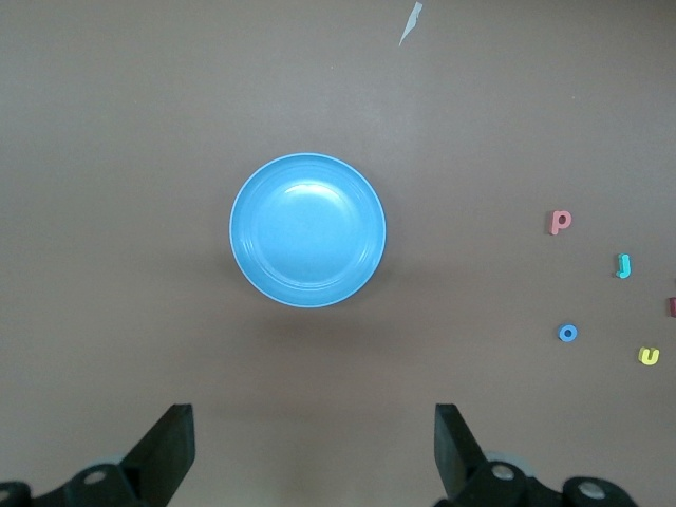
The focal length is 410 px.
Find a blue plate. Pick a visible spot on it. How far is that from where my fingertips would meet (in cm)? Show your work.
Where the fingertips would meet: at (315, 412), depth: about 16.4 cm
Blue plate: at (308, 217), depth: about 53.4 cm
Forward = object depth - fingertip depth = 53.4 - 16.4 = 37.0 cm
Right of the fingertips: about -3.2 cm
Down from the fingertips: about -11.6 cm
Total distance = sqrt(forward^2 + right^2 + down^2) = sqrt(37.0^2 + (-3.2)^2 + (-11.6)^2) = 38.9 cm
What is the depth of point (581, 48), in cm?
50.7
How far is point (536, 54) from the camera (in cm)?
50.7
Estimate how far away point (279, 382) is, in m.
0.581
